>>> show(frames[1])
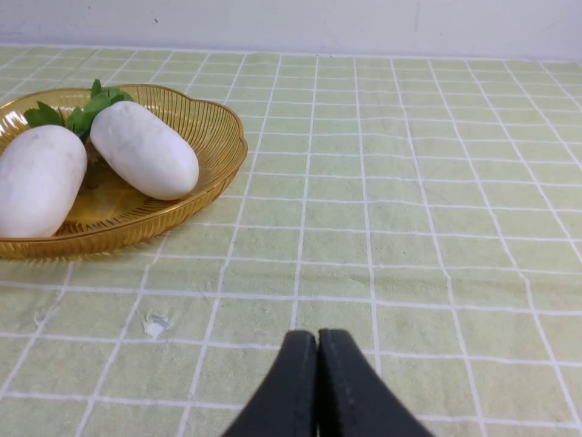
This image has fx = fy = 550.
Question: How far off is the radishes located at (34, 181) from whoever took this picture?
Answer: 36.5 centimetres.

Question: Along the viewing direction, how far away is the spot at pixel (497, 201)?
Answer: 43.4 centimetres.

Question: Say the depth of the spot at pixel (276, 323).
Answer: 32.1 centimetres.

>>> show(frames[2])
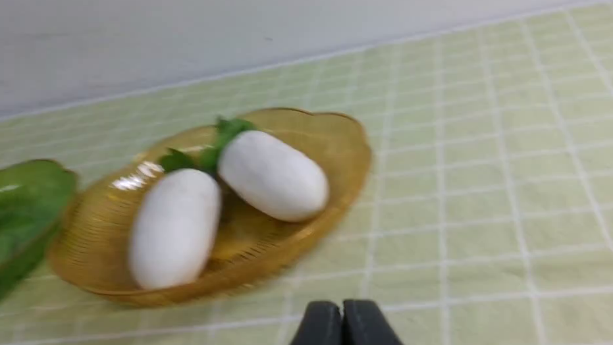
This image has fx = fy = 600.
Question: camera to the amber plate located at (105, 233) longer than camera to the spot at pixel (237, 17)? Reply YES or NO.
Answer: NO.

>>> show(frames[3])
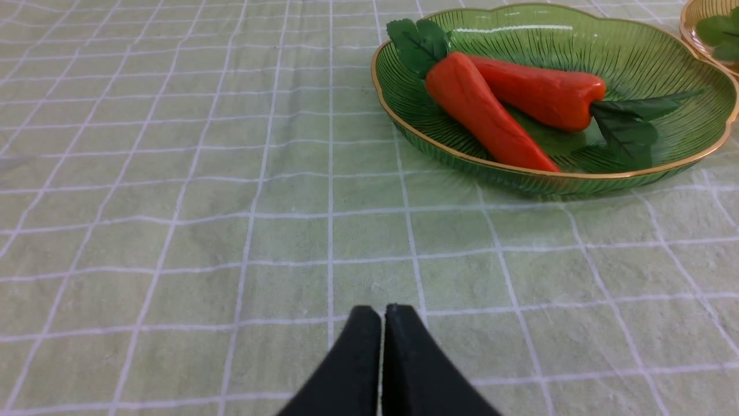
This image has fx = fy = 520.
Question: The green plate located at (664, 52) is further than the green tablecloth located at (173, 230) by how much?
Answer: 9.6 centimetres.

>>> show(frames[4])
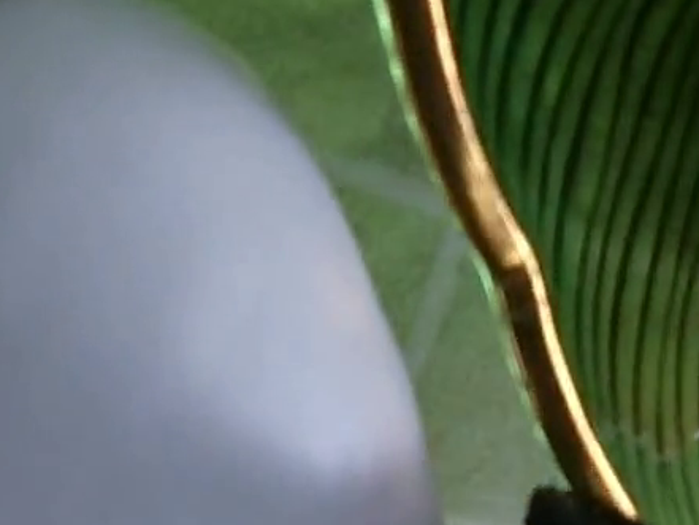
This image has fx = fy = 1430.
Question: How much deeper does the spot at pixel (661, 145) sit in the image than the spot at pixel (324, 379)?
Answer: 4.7 centimetres.

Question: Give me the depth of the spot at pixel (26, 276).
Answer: 9.4 centimetres.

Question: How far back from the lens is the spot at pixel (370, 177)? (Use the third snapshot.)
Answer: 35.2 centimetres.

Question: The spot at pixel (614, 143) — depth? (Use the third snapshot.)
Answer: 34.9 centimetres.

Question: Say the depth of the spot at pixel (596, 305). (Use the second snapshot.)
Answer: 31.0 centimetres.

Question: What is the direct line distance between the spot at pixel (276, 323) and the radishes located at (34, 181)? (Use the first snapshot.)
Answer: 18.6 centimetres.

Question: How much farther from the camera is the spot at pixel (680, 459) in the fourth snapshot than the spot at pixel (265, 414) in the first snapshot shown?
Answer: 8.6 centimetres.

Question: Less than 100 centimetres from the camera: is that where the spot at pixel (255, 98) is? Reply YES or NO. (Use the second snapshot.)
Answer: YES.

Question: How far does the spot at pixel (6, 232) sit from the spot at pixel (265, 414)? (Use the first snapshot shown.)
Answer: 32.1 centimetres.

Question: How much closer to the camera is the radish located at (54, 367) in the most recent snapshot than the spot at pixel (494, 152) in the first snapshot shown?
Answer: 41.3 centimetres.

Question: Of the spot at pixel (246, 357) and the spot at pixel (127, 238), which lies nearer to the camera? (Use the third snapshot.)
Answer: The spot at pixel (246, 357).

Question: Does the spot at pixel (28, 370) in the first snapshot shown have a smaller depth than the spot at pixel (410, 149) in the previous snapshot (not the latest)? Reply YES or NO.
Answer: YES.

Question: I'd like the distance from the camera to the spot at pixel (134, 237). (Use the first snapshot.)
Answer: 35.3 centimetres.

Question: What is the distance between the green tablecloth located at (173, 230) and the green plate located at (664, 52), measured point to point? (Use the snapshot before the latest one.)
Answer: 38.9 centimetres.

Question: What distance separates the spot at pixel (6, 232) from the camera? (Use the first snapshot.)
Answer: 35.0 centimetres.

